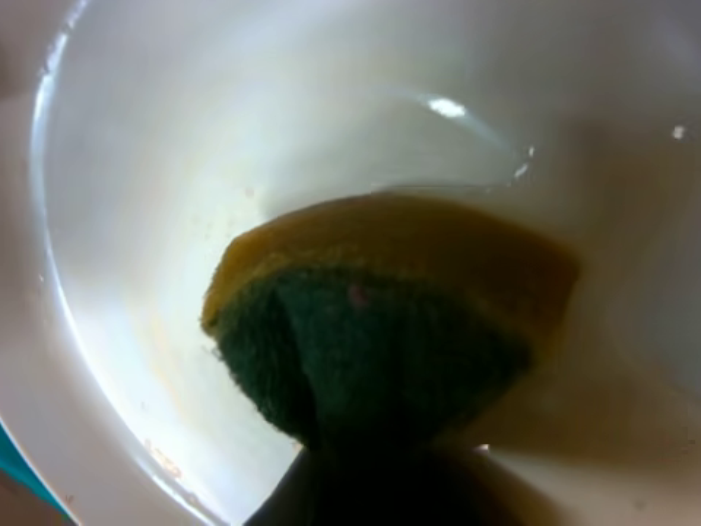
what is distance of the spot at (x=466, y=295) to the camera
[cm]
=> Somewhere near 7.6 centimeters.
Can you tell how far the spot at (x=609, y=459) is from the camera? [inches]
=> The camera is 3.2 inches from the spot at (x=609, y=459).
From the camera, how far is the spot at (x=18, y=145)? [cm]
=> Roughly 10.8 centimeters.
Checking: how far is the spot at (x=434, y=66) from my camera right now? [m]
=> Estimated at 0.070 meters.
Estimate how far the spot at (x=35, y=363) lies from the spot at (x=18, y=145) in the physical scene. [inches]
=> About 2.4 inches apart.
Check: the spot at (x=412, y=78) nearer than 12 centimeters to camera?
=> yes
